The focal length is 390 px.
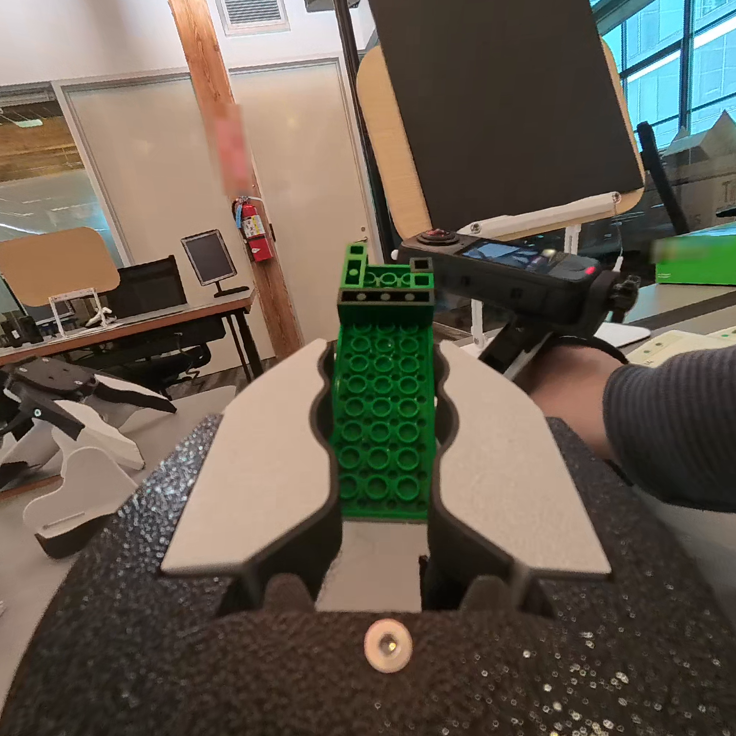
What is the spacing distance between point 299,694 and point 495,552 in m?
0.035

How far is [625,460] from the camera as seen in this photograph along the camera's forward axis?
16.8cm

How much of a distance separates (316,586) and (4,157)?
430.9 centimetres

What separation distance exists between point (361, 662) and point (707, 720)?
0.042 meters

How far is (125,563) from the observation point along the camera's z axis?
0.208 feet

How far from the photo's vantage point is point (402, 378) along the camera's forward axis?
122 mm

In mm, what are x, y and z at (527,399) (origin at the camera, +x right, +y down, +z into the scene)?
(41, 8, 98)

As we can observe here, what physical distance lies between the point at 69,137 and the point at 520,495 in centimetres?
424.9

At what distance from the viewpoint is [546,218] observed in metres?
0.440

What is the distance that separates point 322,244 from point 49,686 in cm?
396.4

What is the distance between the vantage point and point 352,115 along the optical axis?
11.731 feet

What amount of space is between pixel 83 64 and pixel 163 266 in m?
1.945

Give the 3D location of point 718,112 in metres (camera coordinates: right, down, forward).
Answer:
(3.331, -2.400, 3.604)

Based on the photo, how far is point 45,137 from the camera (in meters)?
3.133

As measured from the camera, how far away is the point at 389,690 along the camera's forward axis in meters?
0.045

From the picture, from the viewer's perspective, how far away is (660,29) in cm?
400.4

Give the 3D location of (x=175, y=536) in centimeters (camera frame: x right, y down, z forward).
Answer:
(-3.2, 2.9, 6.7)

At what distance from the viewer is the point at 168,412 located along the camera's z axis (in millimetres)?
499
